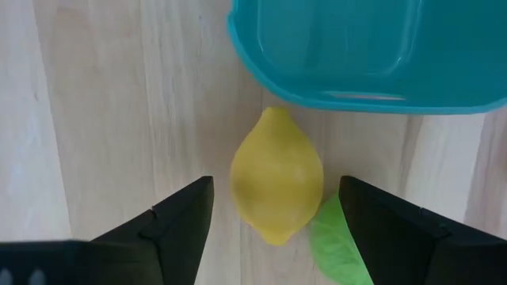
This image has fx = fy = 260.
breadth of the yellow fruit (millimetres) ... 50
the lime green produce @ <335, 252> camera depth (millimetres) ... 125
